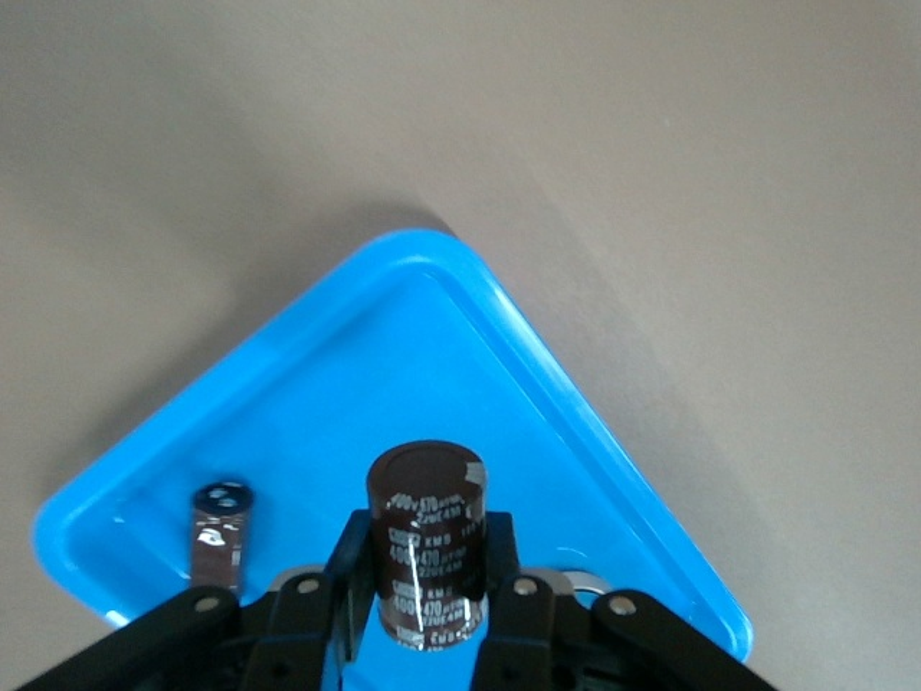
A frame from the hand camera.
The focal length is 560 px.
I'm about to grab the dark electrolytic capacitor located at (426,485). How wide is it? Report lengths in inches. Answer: Looks like 1.1 inches.
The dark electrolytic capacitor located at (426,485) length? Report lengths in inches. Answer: It's 2.1 inches long.
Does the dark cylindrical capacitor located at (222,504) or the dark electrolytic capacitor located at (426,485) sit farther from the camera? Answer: The dark cylindrical capacitor is further.
